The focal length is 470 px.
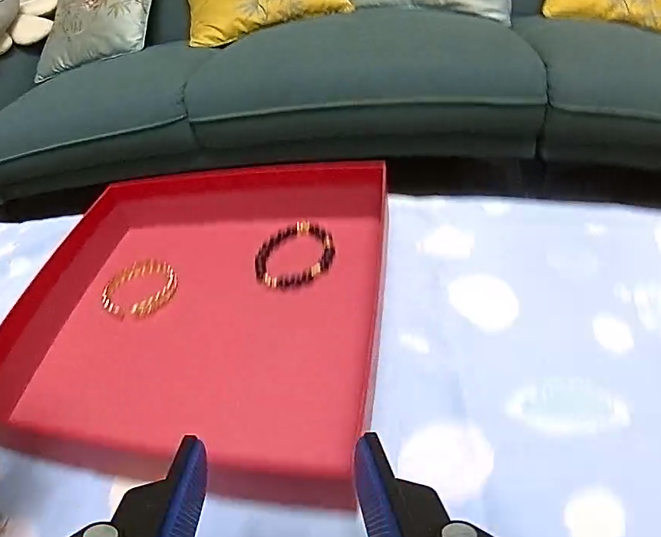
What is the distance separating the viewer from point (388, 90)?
0.818m

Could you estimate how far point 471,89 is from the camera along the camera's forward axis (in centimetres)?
79.6

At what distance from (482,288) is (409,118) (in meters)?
0.608

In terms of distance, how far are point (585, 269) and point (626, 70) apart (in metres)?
0.710

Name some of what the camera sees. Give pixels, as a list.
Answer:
- gold bracelet (140, 291)
- dark beaded bracelet (295, 256)
- shallow red tray (359, 361)

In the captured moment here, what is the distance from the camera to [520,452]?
0.697 feet

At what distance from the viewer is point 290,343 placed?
0.286 metres

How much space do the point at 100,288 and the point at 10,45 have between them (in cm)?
134.1

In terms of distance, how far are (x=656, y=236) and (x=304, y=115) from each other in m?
0.672

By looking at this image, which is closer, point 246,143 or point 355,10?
point 246,143

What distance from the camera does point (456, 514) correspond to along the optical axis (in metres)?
0.193

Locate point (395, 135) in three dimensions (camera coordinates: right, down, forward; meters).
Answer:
(0.129, -0.259, 0.890)

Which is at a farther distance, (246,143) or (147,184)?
(246,143)

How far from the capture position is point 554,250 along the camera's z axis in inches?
12.90

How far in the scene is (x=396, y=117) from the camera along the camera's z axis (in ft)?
2.750

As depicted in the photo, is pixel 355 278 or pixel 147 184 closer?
pixel 355 278

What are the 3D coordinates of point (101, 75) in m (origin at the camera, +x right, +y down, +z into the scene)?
(-0.556, -0.505, 1.022)

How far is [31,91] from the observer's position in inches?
43.32
